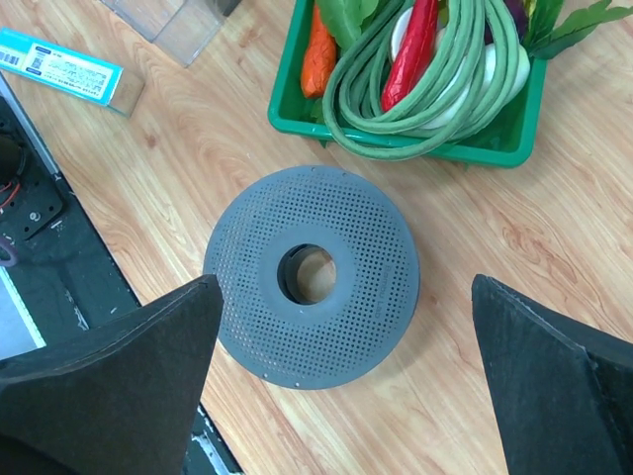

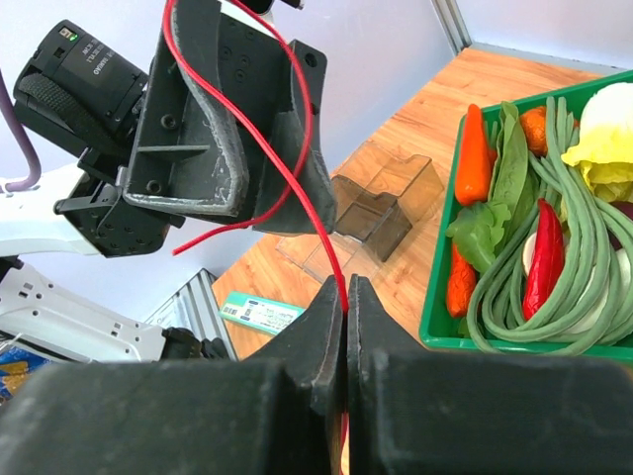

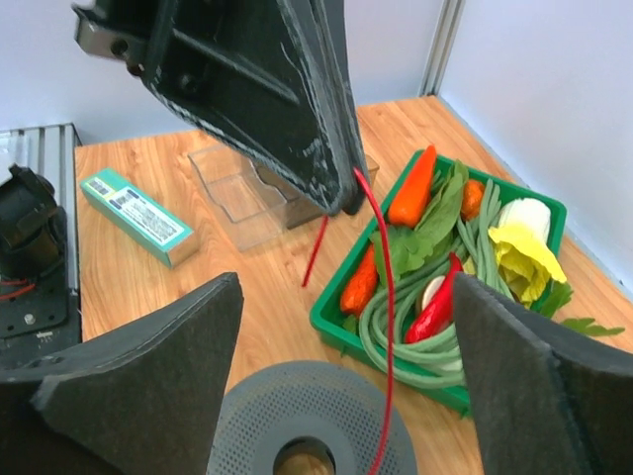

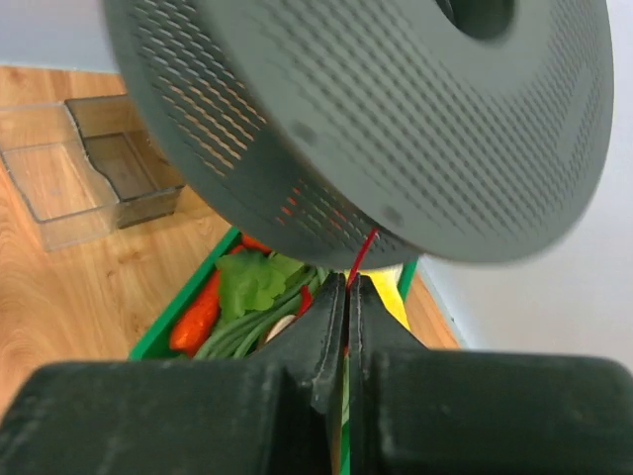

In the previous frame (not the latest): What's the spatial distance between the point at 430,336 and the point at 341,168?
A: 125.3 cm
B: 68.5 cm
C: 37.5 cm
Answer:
C
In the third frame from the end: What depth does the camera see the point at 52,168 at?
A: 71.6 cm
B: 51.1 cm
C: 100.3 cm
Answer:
A
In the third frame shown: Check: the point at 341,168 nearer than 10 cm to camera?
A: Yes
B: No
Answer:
B
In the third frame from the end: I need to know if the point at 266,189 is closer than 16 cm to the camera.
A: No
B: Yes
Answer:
A
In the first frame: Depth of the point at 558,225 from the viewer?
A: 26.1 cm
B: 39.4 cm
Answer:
B
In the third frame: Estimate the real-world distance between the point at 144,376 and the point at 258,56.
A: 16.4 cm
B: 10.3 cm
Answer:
B
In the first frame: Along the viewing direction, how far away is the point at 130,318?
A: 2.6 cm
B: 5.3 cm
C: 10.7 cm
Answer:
C
